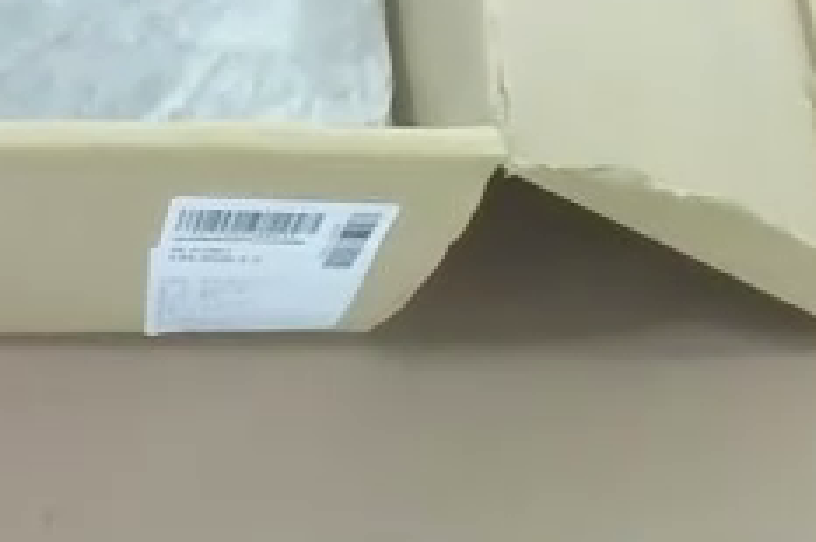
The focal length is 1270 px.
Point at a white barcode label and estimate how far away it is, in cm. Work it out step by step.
Pixel: (243, 264)
Edge pixels: (148, 265), (372, 265)
Size in the image = 372 - 148 = 224 px
True size ≈ 5.2 cm
Distance = focal length * true size / size in the image = 1270 * 5.2 / 224 = 29.5 cm
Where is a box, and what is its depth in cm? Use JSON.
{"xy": [663, 19], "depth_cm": 32.4}
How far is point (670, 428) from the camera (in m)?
0.377
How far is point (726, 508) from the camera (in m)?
0.373
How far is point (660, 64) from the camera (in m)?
0.314
